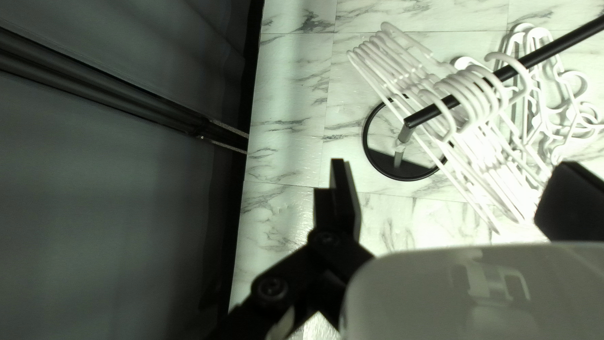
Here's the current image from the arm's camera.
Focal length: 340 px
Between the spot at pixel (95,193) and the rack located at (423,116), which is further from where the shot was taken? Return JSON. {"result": "spot at pixel (95,193)"}
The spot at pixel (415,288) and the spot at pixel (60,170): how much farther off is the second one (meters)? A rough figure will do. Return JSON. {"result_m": 0.37}
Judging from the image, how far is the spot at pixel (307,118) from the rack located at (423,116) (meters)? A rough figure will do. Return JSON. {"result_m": 0.41}
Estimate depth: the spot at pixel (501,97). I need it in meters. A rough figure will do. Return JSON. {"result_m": 0.28}
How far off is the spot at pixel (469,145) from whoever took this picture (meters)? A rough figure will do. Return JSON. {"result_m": 0.34}
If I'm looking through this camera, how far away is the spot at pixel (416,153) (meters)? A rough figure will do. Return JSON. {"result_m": 0.62}
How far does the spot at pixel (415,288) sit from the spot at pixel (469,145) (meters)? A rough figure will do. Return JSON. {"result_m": 0.31}
